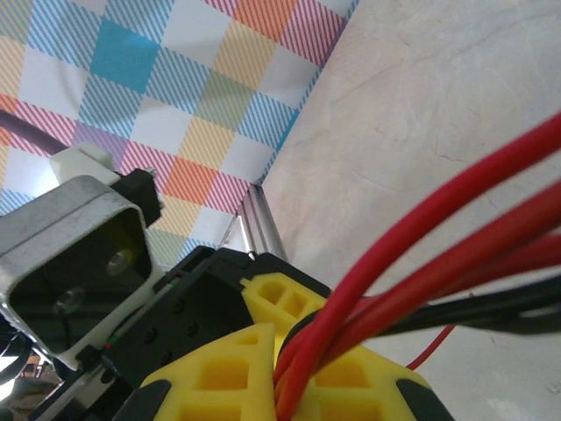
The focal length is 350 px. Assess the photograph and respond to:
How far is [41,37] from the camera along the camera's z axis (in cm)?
51.3

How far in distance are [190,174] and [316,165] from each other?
11.58 inches

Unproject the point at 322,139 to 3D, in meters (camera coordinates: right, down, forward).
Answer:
(0.067, -0.105, 0.505)

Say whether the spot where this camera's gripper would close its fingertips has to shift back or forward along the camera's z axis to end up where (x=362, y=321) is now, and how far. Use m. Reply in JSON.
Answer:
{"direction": "back", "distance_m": 0.041}

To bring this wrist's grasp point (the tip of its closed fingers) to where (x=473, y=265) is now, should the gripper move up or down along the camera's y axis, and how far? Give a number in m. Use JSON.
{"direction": "up", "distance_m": 0.028}

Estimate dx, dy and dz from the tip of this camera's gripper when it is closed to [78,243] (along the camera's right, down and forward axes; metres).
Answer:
(-0.059, -0.026, 0.006)

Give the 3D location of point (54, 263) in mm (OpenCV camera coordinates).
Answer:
(-61, 14, 94)

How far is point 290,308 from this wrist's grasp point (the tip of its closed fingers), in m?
0.056

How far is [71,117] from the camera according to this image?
57.9cm

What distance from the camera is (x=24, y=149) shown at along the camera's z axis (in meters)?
0.589

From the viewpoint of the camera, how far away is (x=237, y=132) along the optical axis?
0.659 m

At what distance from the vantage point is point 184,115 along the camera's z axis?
61.9cm

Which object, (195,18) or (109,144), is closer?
(195,18)

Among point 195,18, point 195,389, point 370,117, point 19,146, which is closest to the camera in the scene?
point 195,389

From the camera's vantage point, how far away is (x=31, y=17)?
49.7 centimetres

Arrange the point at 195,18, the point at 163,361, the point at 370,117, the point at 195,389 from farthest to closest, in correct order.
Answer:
the point at 195,18
the point at 370,117
the point at 163,361
the point at 195,389

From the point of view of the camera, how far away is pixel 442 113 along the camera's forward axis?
314 mm

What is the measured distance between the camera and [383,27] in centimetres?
44.4

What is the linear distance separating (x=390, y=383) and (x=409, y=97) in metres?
0.355

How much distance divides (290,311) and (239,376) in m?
0.077

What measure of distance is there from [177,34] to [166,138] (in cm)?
17.7

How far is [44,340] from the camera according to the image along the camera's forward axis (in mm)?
108

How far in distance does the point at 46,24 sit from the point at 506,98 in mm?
603

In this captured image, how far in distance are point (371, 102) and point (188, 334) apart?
1.192ft

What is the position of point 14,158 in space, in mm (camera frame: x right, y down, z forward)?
(-456, -93, 593)

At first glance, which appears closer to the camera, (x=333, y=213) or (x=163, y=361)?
(x=163, y=361)

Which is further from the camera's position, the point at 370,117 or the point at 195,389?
the point at 370,117
